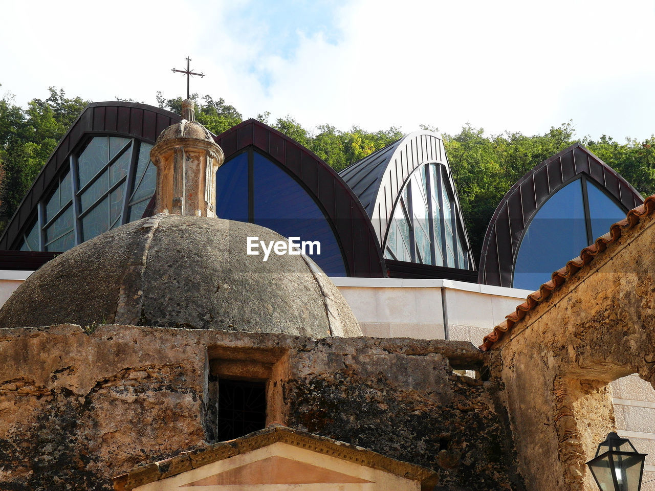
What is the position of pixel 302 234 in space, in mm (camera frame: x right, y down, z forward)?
(-515, -228, 15812)

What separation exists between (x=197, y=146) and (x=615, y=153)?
2130 cm

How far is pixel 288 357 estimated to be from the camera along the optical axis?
6668mm

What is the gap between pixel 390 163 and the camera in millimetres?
20188

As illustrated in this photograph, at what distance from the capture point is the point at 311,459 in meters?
5.56

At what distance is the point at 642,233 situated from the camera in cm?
537

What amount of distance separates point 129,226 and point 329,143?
2337cm

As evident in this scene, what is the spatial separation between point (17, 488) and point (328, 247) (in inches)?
410

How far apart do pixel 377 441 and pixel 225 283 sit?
6.87 feet

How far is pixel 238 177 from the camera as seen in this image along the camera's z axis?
1579cm

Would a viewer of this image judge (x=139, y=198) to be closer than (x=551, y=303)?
No

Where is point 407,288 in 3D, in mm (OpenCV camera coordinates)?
(1379, 740, 13211)

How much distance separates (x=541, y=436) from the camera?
6.39 meters

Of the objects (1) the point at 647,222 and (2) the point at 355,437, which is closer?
(1) the point at 647,222

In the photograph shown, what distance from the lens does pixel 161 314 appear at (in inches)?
270

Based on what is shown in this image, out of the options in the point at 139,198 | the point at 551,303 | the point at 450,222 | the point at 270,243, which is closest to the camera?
the point at 551,303

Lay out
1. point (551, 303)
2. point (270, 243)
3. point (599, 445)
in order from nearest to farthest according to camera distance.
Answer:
point (599, 445), point (551, 303), point (270, 243)

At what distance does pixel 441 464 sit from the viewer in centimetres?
665

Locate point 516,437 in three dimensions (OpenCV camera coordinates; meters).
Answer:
(1.69, 1.71, 6.82)

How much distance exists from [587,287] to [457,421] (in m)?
1.77

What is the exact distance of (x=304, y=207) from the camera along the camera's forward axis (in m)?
16.1

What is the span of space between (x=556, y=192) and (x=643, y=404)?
8.92 m

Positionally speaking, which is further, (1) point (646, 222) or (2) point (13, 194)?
(2) point (13, 194)
